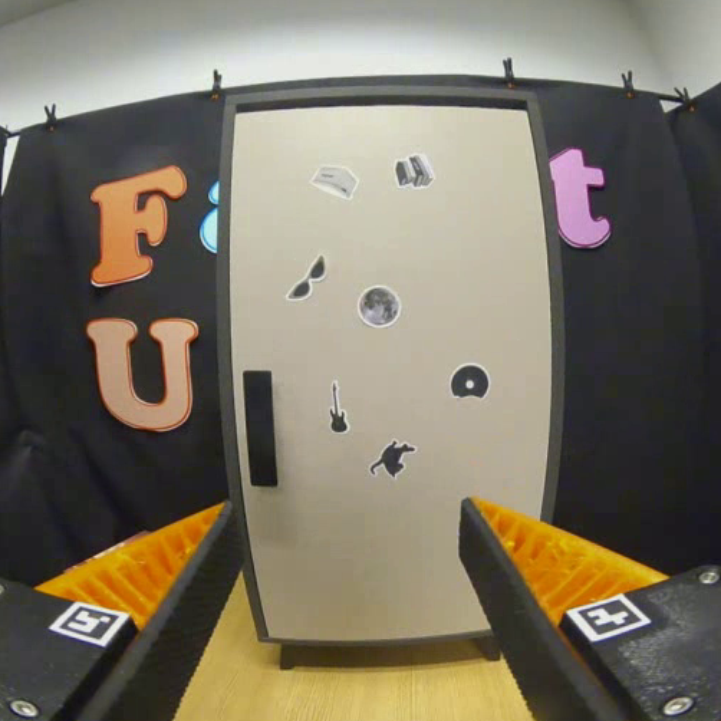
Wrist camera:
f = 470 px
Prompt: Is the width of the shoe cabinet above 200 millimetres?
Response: Yes

